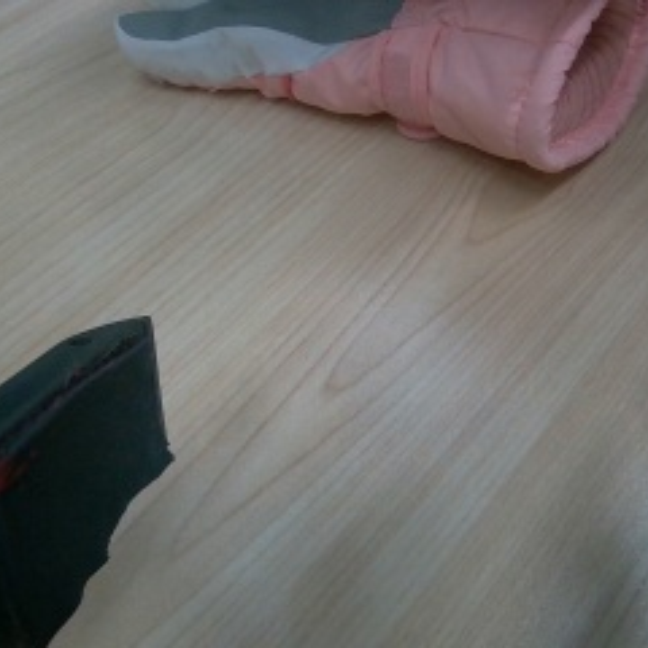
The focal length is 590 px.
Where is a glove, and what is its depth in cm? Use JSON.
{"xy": [511, 74], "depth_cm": 15.2}
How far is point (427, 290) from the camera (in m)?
0.160
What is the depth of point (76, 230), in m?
0.191
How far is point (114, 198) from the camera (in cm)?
19.8
